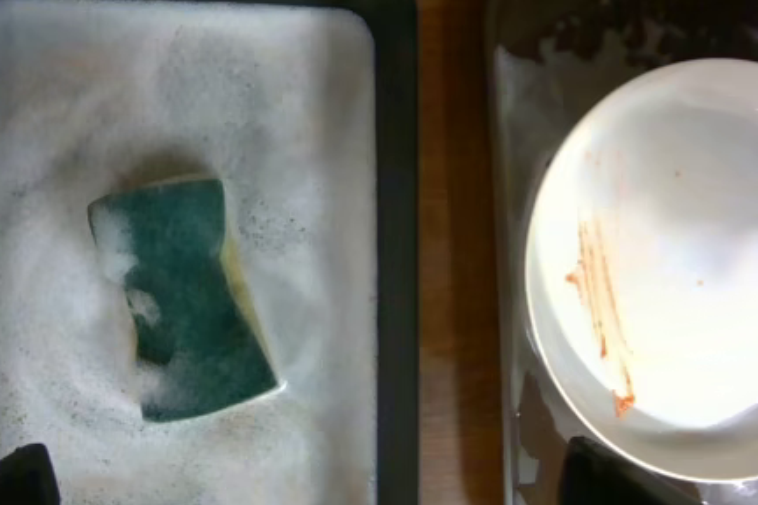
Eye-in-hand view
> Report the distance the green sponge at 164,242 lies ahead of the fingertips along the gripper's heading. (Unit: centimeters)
Roughly 12 cm.
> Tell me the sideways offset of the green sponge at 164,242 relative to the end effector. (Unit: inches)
That's 2 in left.
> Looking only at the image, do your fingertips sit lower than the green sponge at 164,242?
Yes.
